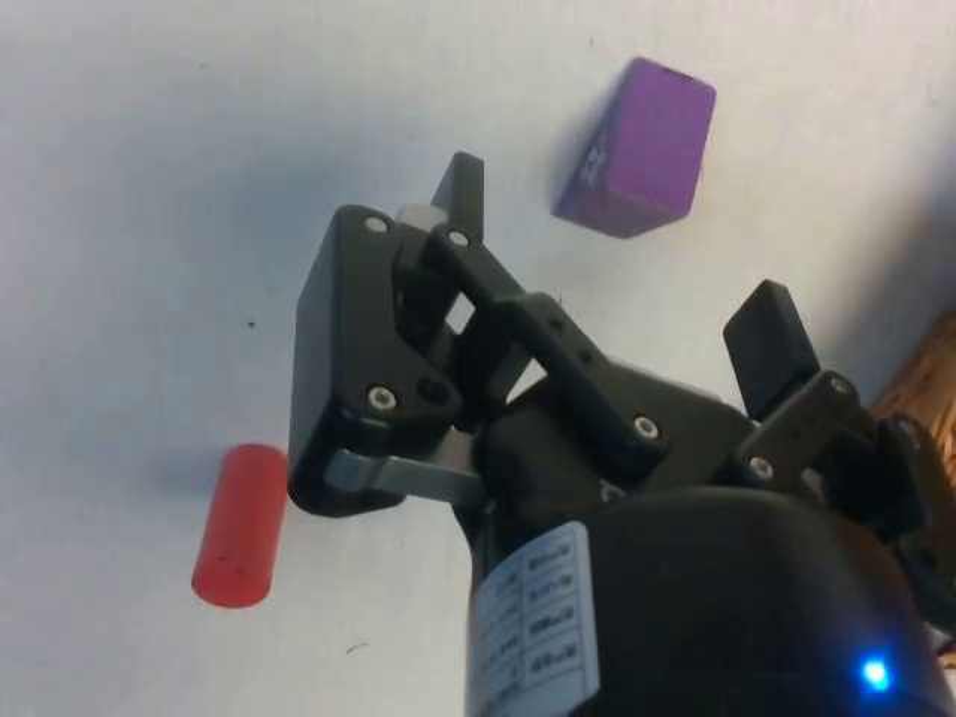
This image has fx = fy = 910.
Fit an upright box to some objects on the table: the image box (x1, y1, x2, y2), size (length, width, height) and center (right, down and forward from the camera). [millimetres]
- purple block: [554, 58, 716, 238]; [53, 29, 31]; [49, -58, 279] mm

